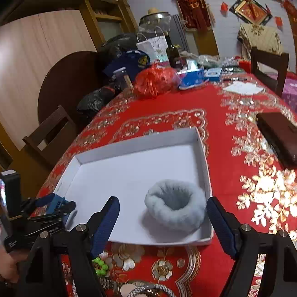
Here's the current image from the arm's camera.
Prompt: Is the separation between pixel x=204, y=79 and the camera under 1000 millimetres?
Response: Yes.

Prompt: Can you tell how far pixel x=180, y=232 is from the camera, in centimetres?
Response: About 15.6 centimetres from the camera.

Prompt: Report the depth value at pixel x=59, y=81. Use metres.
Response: Roughly 0.930 metres.

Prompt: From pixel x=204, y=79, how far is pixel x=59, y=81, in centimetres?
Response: approx 111.0 centimetres

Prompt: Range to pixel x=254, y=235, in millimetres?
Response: Maybe 51 millimetres.

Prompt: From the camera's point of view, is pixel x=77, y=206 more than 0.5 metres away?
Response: No.

